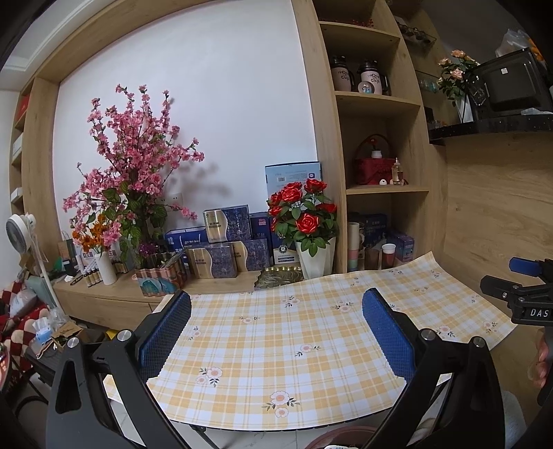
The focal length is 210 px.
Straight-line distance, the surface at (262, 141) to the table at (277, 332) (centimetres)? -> 88.1
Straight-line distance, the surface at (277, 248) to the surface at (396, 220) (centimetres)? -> 67.2
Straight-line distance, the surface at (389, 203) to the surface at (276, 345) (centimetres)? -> 96.3
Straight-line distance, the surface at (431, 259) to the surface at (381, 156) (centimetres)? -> 54.6
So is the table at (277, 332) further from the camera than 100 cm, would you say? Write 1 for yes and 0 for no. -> 0
